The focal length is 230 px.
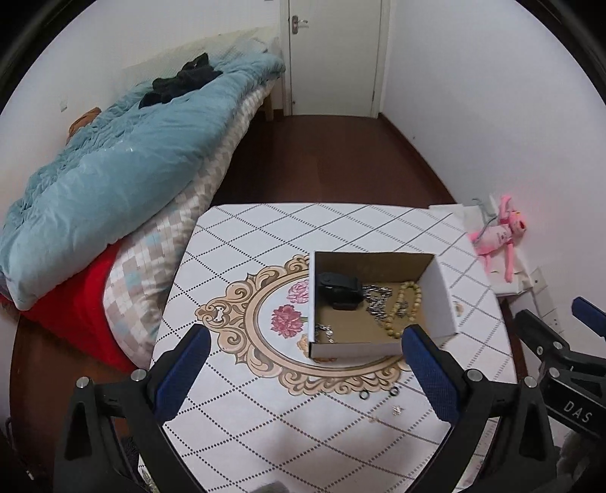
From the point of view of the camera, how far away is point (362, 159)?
1.42 metres

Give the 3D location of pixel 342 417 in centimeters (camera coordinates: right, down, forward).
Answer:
(4.6, 19.1, 23.0)

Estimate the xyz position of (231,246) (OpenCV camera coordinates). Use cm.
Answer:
(-12.7, -2.0, 38.8)

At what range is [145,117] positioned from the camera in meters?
0.77

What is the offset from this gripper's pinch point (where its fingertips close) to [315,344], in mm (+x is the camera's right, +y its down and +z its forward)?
(11, 53, 94)

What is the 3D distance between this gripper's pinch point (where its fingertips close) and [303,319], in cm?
18.7

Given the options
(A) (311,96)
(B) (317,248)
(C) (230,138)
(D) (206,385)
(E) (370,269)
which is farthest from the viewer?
(A) (311,96)

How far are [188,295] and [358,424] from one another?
0.993ft

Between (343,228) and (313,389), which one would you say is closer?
(313,389)

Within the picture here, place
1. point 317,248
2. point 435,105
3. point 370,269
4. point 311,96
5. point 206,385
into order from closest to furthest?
point 206,385 → point 370,269 → point 317,248 → point 435,105 → point 311,96

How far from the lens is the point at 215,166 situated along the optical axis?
0.58 meters

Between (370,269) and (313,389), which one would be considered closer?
(313,389)

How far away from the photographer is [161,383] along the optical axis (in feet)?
0.20

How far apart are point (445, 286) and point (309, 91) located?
7.089 feet

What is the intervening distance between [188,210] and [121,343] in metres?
0.31

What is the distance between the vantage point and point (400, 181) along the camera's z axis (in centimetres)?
127.9

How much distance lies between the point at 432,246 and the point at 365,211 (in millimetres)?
148

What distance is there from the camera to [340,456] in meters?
0.20

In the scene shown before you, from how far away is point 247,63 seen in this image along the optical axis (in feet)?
3.44

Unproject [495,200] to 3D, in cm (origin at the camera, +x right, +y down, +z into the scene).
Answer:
(82.3, -24.9, 72.5)

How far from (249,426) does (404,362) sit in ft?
0.71

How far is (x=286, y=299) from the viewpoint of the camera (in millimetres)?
329

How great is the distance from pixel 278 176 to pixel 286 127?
0.80 meters

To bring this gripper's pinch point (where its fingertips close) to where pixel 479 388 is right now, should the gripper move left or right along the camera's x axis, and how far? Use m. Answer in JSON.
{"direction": "right", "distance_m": 0.060}

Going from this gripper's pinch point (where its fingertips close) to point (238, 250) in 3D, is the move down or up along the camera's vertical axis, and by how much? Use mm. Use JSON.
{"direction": "up", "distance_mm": 48}

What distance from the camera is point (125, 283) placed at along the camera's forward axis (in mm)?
304

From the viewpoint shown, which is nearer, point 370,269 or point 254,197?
point 370,269
